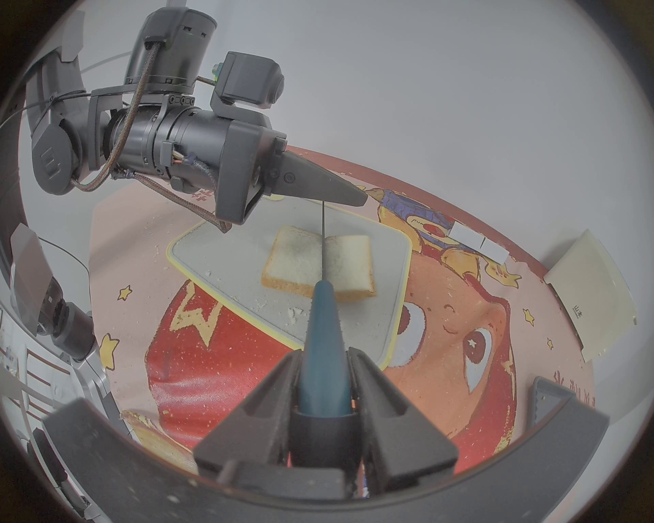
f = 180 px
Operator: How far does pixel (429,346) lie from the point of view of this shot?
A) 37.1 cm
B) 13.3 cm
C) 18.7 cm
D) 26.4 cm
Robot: B)
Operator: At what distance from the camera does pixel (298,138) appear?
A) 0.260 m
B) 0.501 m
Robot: B)
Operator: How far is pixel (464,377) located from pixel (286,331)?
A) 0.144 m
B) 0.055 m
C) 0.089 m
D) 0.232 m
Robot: A)
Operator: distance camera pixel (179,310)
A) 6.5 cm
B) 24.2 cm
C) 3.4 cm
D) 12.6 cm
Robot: D)
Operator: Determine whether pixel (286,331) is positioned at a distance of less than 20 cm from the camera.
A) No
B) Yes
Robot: B)
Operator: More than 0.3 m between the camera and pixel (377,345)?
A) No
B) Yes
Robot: A)
